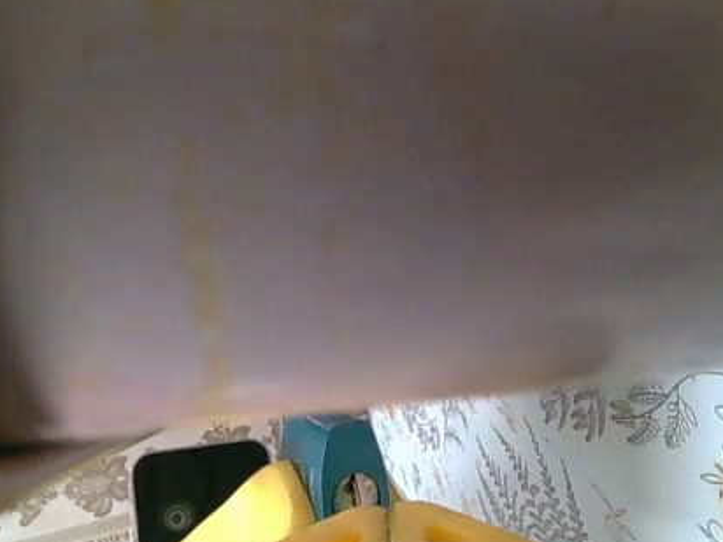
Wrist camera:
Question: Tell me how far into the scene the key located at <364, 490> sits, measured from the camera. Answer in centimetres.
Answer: about 11.0 centimetres

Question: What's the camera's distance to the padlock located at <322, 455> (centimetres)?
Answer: about 11.1 centimetres

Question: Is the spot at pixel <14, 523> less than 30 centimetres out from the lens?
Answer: no

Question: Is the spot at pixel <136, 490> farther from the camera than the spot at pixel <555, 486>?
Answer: no

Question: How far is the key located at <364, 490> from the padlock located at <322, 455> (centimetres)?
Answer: about 0.9 centimetres

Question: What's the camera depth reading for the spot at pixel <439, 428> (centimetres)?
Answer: about 38.9 centimetres

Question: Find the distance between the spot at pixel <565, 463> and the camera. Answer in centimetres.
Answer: about 21.7 centimetres

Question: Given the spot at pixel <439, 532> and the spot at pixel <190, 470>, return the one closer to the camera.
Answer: the spot at pixel <439, 532>

